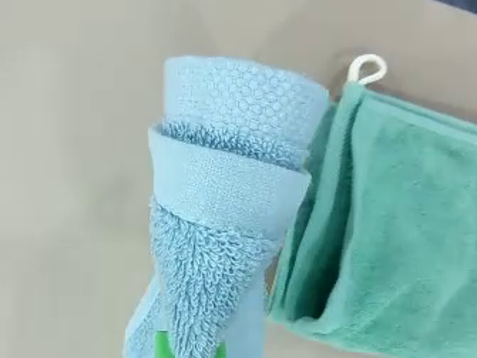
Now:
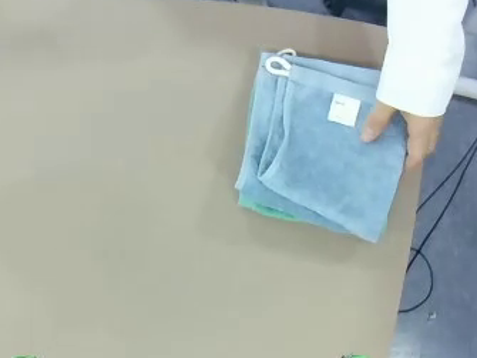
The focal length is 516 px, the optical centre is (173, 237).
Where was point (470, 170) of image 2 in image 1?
out of view
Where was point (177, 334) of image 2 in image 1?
out of view
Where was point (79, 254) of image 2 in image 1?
[30, 356]
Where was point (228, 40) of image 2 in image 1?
[273, 33]
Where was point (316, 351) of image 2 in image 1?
out of view
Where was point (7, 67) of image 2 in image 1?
out of view
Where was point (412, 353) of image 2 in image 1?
hidden
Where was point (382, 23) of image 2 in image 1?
out of view
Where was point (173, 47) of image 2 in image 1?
[176, 40]
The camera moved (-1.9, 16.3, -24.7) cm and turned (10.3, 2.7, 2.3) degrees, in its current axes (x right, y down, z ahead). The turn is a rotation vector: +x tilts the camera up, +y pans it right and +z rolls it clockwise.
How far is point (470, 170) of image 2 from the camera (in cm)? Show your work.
Match in image 1: out of view, so can't triangulate
Depth ≈ 139.4 cm
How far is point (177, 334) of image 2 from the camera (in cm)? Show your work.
Match in image 1: out of view, so can't triangulate
Depth ≈ 62.8 cm
